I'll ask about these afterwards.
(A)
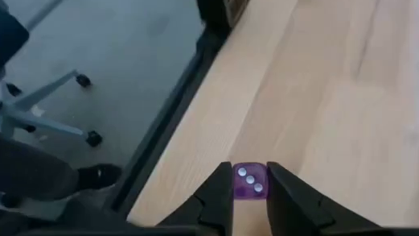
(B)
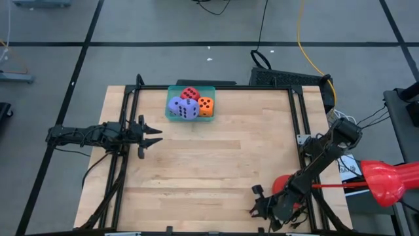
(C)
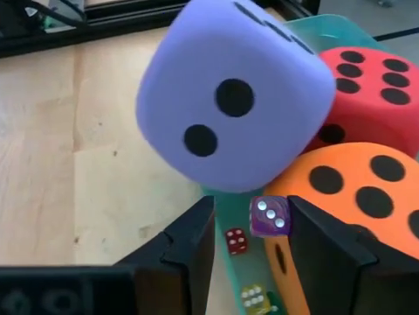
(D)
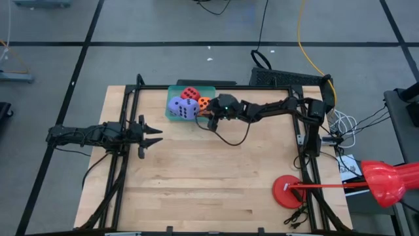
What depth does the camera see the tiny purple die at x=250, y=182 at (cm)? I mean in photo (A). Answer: 10.2 cm
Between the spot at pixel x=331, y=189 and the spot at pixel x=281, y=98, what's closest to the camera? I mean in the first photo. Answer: the spot at pixel x=331, y=189
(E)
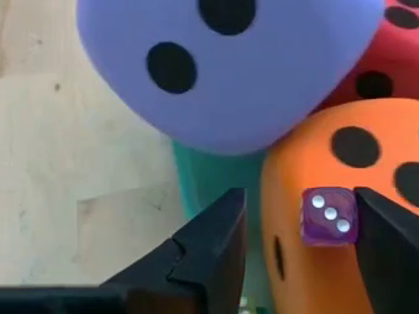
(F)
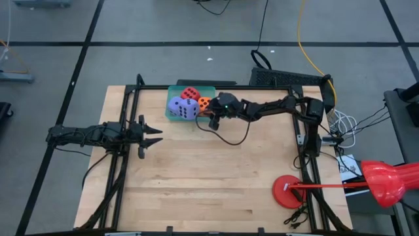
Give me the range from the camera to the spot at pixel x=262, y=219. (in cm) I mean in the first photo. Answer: 15.6 cm
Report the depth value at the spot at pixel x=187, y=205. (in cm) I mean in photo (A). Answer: 6.9 cm
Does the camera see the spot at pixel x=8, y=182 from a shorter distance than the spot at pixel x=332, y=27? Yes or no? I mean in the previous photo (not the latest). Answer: no
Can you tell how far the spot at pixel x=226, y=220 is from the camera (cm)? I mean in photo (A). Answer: 6.8 cm
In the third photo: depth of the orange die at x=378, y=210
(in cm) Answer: 12.5 cm
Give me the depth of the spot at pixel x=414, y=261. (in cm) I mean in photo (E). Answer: 6.8 cm
